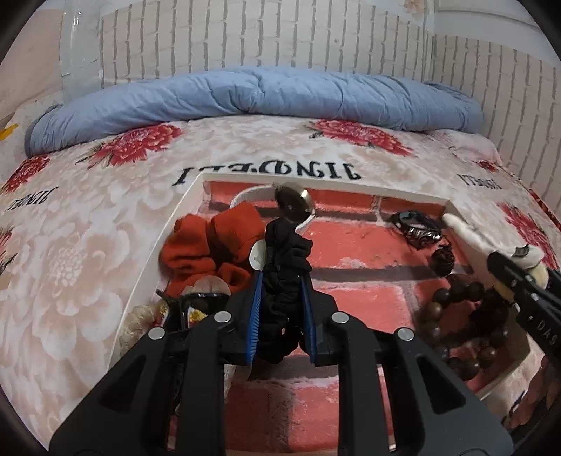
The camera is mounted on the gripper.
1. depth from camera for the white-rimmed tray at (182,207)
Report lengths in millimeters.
Estimated at 185 mm.
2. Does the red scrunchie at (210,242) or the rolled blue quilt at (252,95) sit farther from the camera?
The rolled blue quilt is the farther one.
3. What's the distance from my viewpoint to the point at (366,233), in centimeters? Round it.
Depth: 22 cm.
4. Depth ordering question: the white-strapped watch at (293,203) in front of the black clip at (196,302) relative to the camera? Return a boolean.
false
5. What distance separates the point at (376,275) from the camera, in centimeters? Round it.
Its depth is about 18 cm.
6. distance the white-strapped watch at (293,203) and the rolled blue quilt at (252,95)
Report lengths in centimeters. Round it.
48 cm or so.
